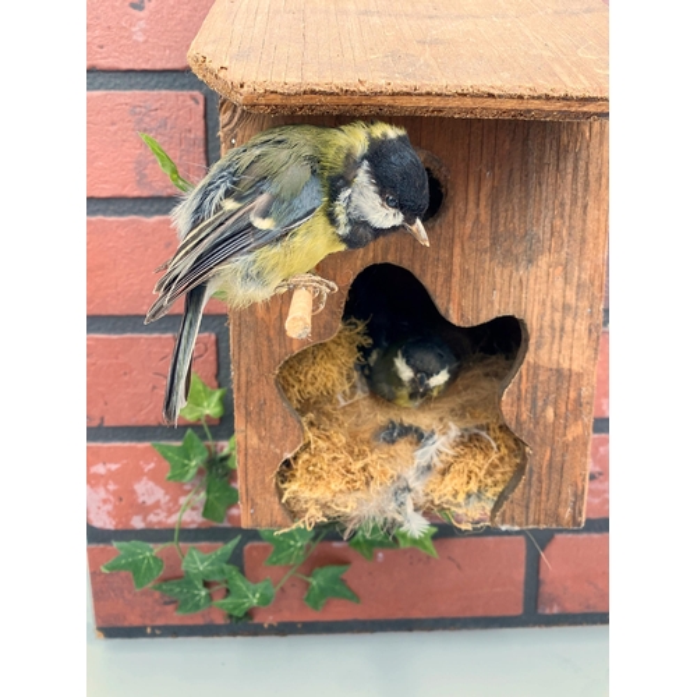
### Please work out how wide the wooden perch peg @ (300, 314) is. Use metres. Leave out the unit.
0.01

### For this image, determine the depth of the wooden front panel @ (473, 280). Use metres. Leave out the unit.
0.54

